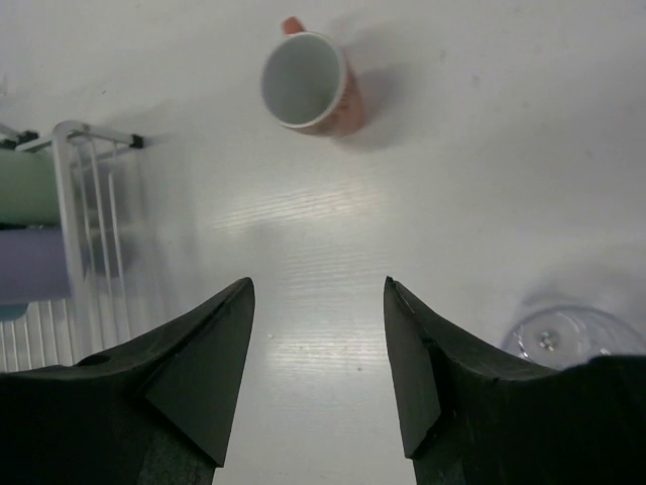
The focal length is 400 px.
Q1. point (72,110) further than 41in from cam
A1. no

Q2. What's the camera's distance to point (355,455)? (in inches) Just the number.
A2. 14.5

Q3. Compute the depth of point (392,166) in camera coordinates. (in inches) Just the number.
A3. 13.7

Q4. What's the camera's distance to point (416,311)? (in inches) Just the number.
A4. 4.2

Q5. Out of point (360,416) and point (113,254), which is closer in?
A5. point (360,416)

